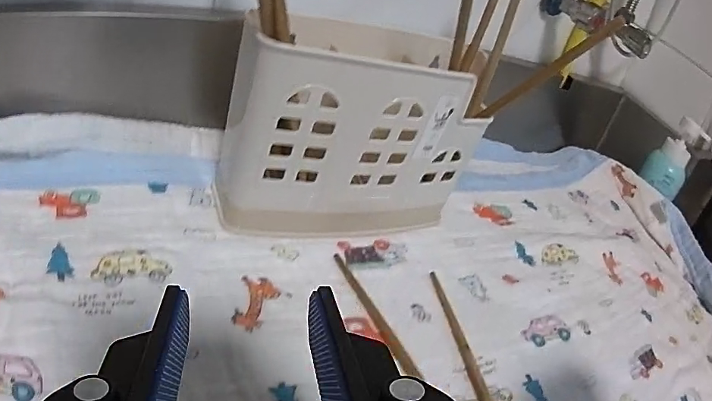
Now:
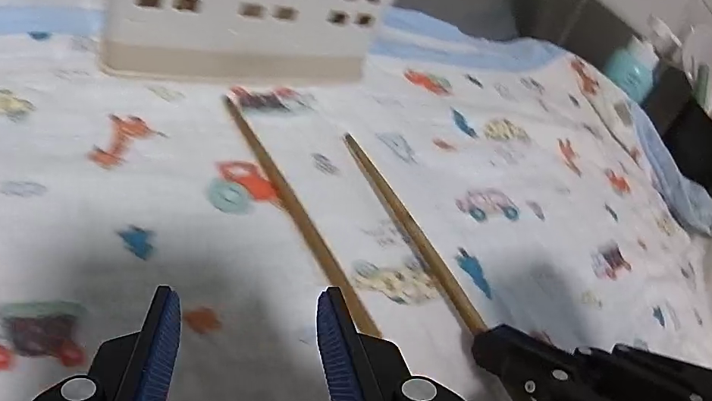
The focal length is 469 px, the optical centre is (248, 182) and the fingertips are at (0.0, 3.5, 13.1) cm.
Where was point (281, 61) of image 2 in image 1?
[379, 215]
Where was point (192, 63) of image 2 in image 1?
[306, 222]
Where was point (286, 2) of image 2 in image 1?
[389, 171]
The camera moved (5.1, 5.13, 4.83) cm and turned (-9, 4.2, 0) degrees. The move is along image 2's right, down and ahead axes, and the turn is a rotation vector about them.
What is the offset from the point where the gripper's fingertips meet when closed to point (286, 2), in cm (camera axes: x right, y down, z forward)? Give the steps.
Same point in image 1: (389, 171)
Lens distortion: too large to triangulate
Depth by eye ≈ 26.9 cm
Right of the camera ≈ 2.3 cm
Down from the camera ≈ -10.9 cm
From the fingertips = (right, down, depth) - fingertips = (2.3, -10.9, 26.9) - (0.0, 3.5, 13.1) = (2.3, -14.4, 13.8) cm
Would closing now pinch that exact spot? no
